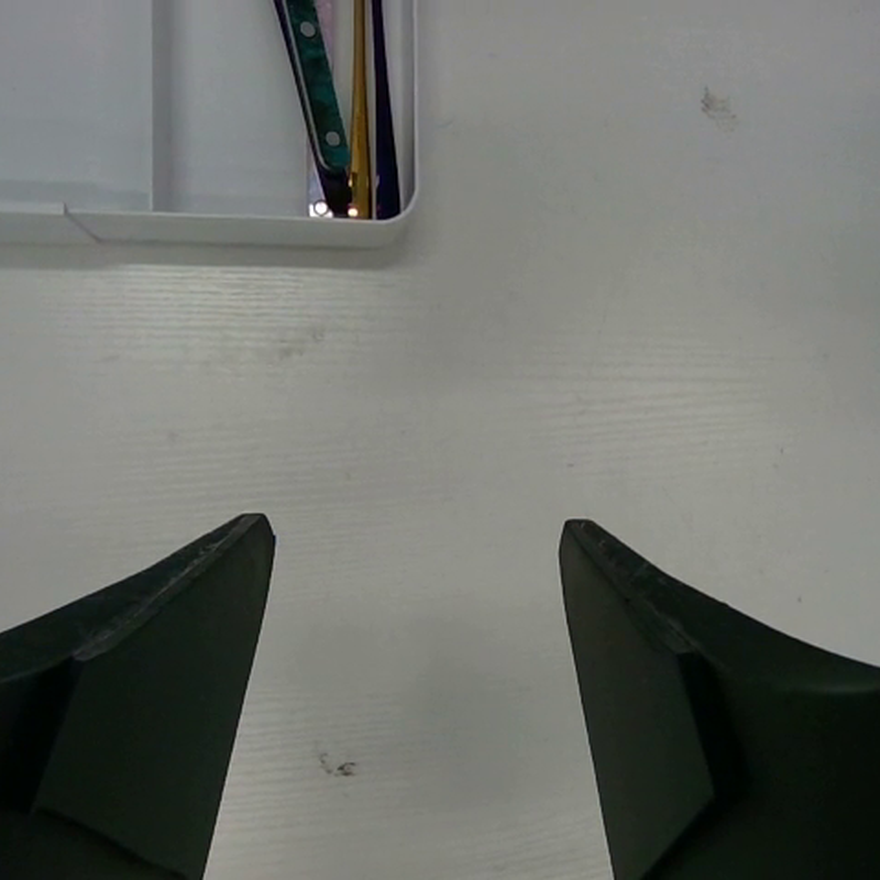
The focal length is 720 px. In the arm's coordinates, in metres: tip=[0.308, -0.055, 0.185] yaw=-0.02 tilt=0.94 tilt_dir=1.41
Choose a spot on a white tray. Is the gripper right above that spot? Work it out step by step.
White tray: at (99, 222)
Going straight down, the gripper lands at: (357, 506)
Offset right in the picture ≈ -0.102 m
Offset up in the picture ≈ 0.110 m
Picture right, in the arm's axes = (cos(yaw), sin(yaw)) = (cos(-0.02), sin(-0.02)) = (1.000, -0.020)
Picture up, in the arm's axes = (-sin(yaw), cos(yaw)) = (0.020, 1.000)
Move = offset right × picture right + offset up × picture up = -0.102 × (1.000, -0.020) + 0.110 × (0.020, 1.000) = (-0.100, 0.112) m
Target = tip + move = (0.308, -0.055) + (-0.100, 0.112) = (0.208, 0.057) m
Distance to move = √((-0.100)² + 0.112²) = 0.150 m
Lined up (within 0.02 m)? 0.150 ≥ 0.02, so no
